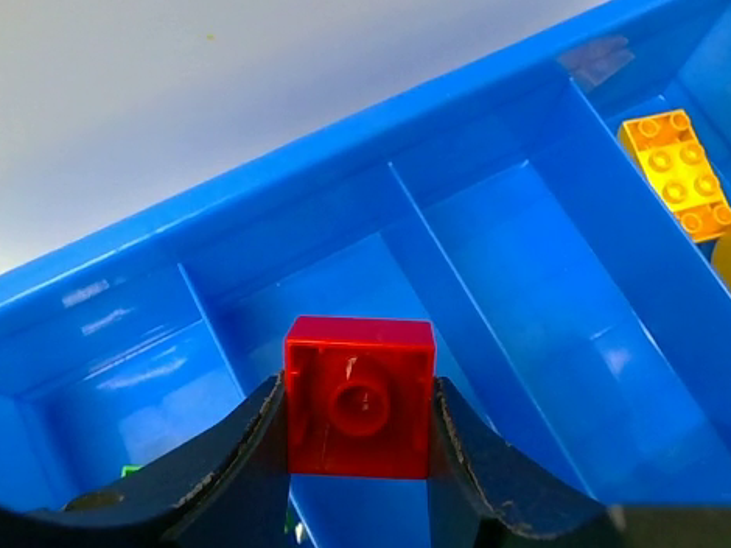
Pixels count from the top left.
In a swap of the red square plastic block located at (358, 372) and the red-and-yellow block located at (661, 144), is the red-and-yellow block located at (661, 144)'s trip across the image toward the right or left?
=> left
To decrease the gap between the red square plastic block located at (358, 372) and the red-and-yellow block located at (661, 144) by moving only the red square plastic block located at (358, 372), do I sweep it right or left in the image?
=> right
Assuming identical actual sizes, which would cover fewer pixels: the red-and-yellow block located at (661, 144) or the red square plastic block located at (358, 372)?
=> the red-and-yellow block
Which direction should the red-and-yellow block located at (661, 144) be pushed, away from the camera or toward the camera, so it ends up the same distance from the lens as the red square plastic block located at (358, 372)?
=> toward the camera
